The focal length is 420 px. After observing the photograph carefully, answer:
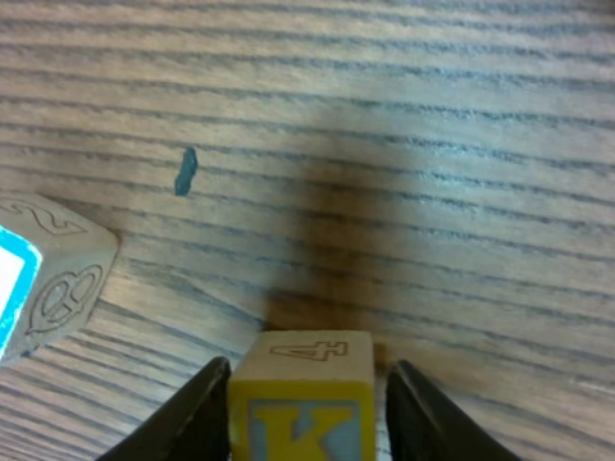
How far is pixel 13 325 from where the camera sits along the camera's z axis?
89 millimetres

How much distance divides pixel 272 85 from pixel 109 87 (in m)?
0.046

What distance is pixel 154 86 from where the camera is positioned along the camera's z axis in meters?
0.113

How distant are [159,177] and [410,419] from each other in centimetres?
8.6

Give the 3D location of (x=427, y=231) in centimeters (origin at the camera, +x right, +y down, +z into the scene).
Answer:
(3.1, 0.0, 10.6)

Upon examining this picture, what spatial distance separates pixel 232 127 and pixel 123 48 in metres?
0.038

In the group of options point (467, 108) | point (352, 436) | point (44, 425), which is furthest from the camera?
point (44, 425)

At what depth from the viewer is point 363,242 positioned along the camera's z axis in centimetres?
10.8

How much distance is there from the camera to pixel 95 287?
0.114 m

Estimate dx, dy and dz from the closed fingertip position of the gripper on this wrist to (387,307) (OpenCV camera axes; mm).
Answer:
(21, -14, 14)

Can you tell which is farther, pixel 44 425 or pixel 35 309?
pixel 44 425

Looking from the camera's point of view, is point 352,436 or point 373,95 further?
point 373,95

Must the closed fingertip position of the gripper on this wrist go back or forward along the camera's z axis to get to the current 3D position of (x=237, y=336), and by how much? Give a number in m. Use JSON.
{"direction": "forward", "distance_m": 0.019}

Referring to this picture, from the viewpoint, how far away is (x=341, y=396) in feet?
0.265

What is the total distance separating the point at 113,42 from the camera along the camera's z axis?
11.3 centimetres

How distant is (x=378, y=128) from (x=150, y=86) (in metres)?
0.063

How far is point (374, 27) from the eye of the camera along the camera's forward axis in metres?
0.104

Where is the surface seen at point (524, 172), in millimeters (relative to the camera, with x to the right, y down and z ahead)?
(54, -14, 102)

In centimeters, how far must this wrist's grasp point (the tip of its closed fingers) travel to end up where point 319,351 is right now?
0.7

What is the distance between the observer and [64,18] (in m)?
0.114

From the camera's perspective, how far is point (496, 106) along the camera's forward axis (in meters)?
0.102

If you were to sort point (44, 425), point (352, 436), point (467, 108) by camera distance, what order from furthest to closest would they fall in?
point (44, 425) → point (467, 108) → point (352, 436)

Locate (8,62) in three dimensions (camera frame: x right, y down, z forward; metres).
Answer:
(-0.085, -0.048, 0.117)

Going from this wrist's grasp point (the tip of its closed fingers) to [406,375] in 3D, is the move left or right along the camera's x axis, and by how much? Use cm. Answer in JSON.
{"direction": "right", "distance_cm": 2.0}

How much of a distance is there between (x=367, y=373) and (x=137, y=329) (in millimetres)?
69

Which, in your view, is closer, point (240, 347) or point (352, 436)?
point (352, 436)

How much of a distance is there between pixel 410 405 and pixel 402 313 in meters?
0.035
